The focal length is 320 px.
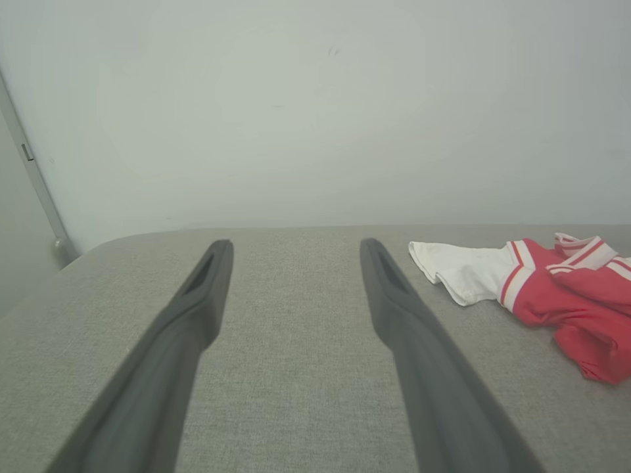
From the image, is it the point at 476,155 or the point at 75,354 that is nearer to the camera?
the point at 75,354

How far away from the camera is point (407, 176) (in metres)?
0.651

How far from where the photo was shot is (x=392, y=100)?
587 mm

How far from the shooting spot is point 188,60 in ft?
1.869

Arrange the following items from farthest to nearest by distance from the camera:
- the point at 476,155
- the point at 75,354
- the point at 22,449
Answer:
the point at 476,155 > the point at 75,354 > the point at 22,449

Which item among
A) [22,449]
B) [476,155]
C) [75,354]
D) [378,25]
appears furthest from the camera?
[476,155]

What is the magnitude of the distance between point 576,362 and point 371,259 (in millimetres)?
259

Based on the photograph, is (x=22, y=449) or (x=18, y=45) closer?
(x=22, y=449)

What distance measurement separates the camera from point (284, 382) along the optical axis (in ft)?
0.812

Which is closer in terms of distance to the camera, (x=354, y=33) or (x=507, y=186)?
(x=354, y=33)

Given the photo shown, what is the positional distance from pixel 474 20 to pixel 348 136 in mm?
283

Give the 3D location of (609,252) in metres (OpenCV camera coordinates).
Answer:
(0.266, 0.015, 0.288)

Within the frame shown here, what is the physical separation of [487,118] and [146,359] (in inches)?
26.90

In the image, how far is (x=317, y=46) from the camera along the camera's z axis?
1.810ft

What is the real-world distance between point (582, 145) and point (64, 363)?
0.858m

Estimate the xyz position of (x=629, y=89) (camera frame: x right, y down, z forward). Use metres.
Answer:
(0.571, -0.266, 0.558)

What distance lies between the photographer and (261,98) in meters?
0.596

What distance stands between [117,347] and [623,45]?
34.27 inches

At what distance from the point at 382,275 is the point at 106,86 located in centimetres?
72.8

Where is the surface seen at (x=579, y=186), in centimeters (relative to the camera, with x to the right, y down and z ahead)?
(53.5, -10.2, 64.5)

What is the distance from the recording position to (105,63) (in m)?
0.576

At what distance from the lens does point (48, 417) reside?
22.9 cm

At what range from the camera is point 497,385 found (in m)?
0.238
